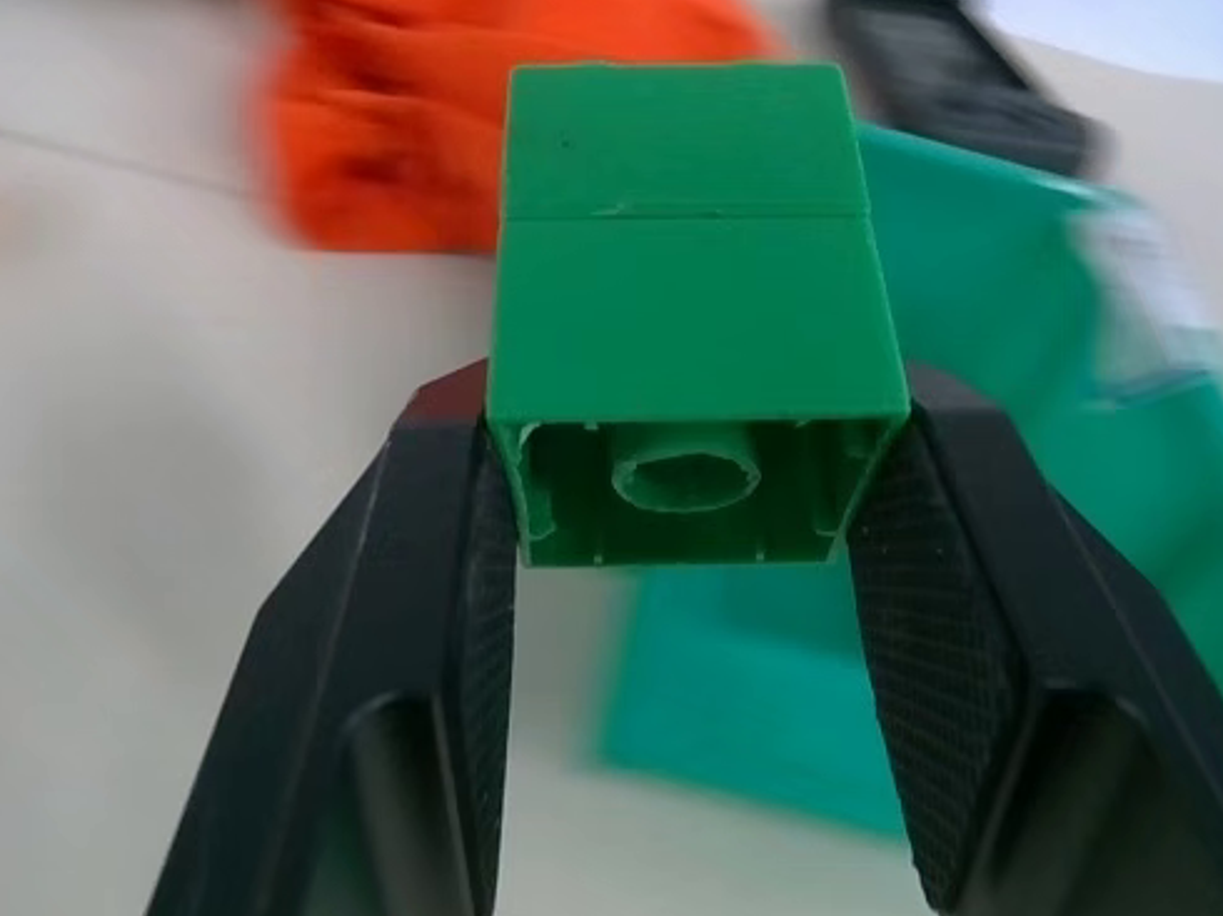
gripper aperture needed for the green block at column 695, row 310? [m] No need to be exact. ~0.03 m
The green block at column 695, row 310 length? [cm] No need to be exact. ~5 cm
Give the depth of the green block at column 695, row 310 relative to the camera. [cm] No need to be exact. ~8 cm
